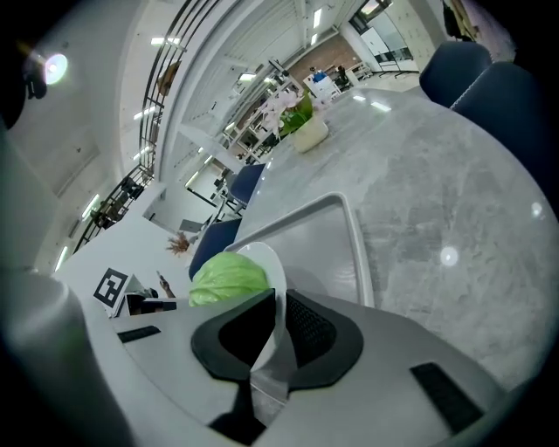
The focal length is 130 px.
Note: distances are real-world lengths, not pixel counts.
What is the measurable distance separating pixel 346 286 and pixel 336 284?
0.012m

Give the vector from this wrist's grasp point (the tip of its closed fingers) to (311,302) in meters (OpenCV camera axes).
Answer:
(0.028, -0.002, -0.026)

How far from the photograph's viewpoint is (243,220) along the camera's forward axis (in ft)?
1.709

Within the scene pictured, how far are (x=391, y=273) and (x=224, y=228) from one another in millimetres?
615

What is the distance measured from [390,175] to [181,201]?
18.797 ft

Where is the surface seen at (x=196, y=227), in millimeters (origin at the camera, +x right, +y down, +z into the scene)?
(-889, 8, 1263)

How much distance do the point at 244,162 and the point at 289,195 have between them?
301.8cm

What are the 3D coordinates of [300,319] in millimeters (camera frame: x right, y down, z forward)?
(14, 65, 81)

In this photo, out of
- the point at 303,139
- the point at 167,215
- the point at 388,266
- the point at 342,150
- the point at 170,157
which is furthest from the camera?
the point at 167,215

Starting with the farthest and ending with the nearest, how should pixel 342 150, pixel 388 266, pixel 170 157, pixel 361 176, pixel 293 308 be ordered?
pixel 170 157
pixel 342 150
pixel 361 176
pixel 388 266
pixel 293 308

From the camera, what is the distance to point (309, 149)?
0.401m

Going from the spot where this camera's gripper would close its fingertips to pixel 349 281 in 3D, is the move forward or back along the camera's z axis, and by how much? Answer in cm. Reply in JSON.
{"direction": "forward", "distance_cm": 2.3}

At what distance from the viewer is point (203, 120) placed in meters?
2.719

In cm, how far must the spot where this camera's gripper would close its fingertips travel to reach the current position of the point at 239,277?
3.5

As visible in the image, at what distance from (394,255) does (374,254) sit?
0.023m

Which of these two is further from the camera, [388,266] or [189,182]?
[189,182]

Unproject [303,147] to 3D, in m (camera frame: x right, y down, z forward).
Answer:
(0.076, -0.266, 0.398)

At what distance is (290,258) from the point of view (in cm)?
21.3

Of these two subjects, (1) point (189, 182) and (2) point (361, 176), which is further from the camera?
(1) point (189, 182)

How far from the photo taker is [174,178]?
3907mm

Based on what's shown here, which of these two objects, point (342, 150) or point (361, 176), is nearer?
point (361, 176)

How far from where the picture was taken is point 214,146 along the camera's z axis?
236.0cm

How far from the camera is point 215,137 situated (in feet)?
8.164

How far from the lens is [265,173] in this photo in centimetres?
64.5

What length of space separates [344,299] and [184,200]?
18.847ft

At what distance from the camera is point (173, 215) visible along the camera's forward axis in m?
3.915

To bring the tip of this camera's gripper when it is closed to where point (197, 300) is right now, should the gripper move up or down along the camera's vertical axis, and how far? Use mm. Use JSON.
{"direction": "down", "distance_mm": 21}
